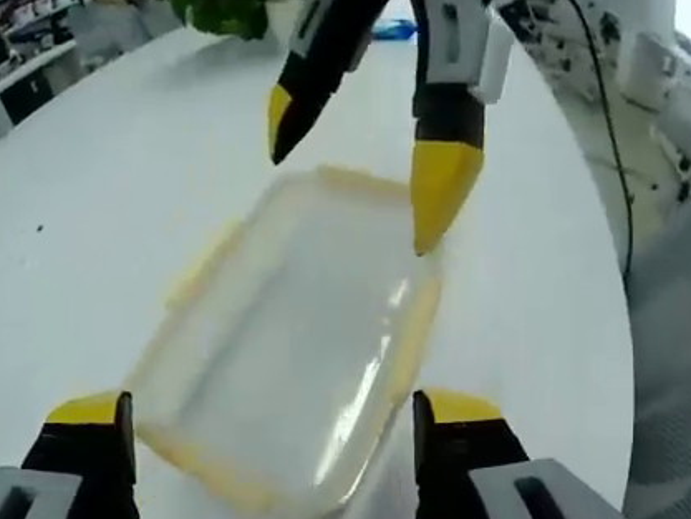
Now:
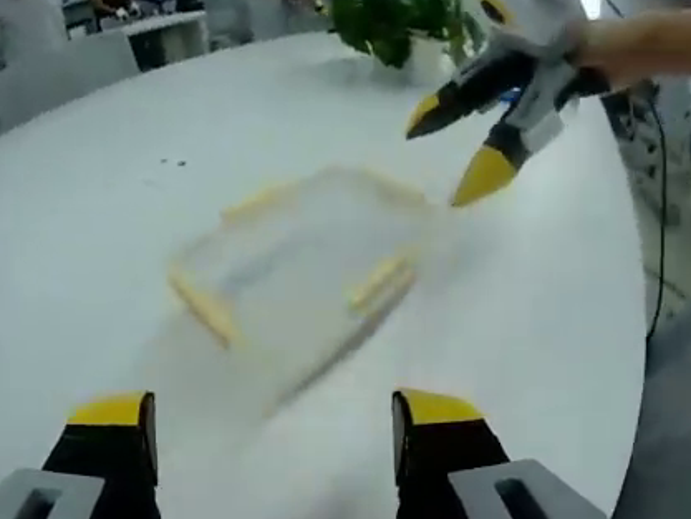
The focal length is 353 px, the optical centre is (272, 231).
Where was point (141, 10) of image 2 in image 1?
[21, 54]
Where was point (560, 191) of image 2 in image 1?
hidden
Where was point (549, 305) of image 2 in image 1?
[486, 284]
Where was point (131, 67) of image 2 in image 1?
[3, 122]
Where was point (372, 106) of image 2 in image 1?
[235, 93]
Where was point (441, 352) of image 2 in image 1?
[346, 398]
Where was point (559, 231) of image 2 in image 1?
[480, 177]
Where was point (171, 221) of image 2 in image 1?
[34, 305]
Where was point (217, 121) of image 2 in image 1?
[75, 165]
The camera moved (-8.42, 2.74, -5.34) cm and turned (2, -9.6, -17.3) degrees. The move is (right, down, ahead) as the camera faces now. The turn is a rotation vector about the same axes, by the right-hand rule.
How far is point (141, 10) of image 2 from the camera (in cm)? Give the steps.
In image 1: (21, 54)
Lens distortion: too large to triangulate
Depth by eye ≈ 397.0 cm
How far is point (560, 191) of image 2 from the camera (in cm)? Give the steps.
In image 1: hidden, so can't triangulate
Depth by eye ≈ 37.6 cm
